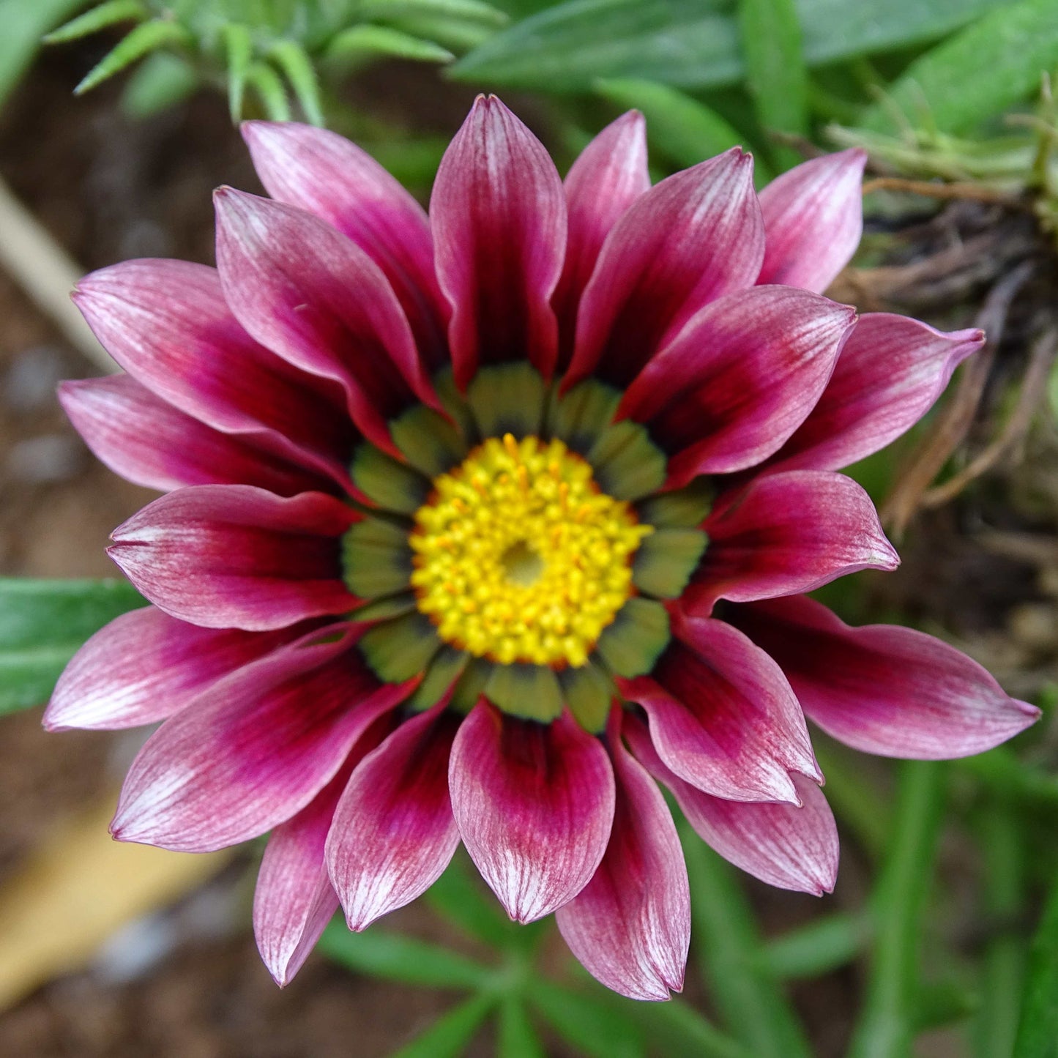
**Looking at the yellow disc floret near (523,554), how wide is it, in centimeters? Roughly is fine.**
roughly 2 centimeters

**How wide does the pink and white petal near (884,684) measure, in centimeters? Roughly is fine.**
roughly 1 centimeter

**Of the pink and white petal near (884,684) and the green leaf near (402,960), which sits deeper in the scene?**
the green leaf

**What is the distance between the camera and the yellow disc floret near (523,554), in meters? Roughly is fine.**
roughly 0.15 meters

